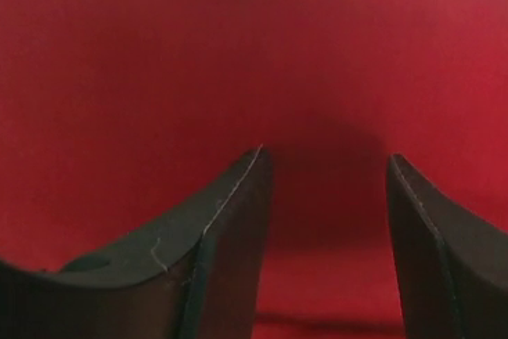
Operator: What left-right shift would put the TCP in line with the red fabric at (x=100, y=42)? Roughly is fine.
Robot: Left by 57 millimeters
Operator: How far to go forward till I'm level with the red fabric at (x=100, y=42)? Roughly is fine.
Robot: 18 millimeters
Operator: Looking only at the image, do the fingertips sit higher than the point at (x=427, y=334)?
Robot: Yes
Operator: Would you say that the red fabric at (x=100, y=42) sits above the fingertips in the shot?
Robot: Yes
